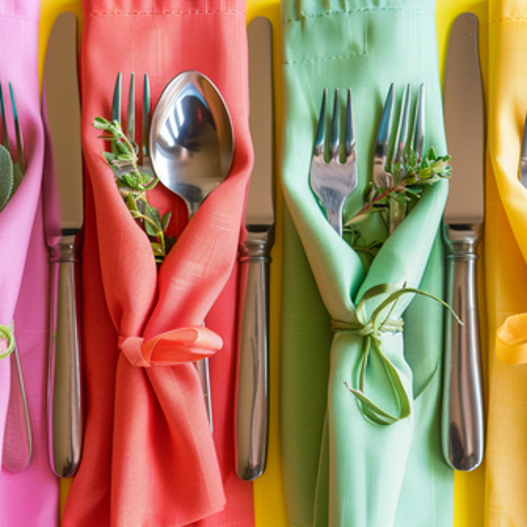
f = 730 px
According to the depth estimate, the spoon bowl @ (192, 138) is 14.5 inches from the camera.
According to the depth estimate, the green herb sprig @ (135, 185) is 14.0 inches from the camera.
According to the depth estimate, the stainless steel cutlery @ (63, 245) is 14.3 inches from the camera.
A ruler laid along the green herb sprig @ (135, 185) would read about 2.9 inches.
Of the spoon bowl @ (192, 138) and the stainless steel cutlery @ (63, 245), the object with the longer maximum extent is the stainless steel cutlery.
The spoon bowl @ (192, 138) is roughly 1.7 inches across.
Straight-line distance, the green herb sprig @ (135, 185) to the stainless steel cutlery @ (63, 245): 1.9 inches.
